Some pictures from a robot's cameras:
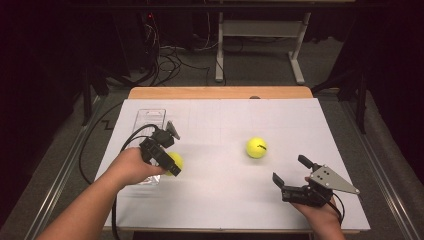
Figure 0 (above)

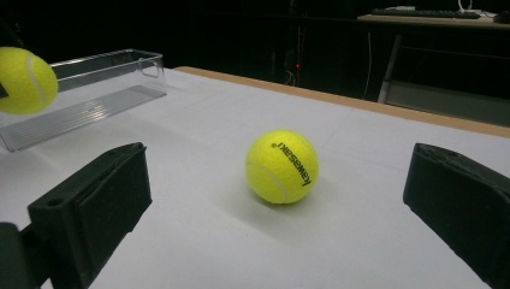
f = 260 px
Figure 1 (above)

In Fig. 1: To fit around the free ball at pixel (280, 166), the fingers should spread 6.1cm.
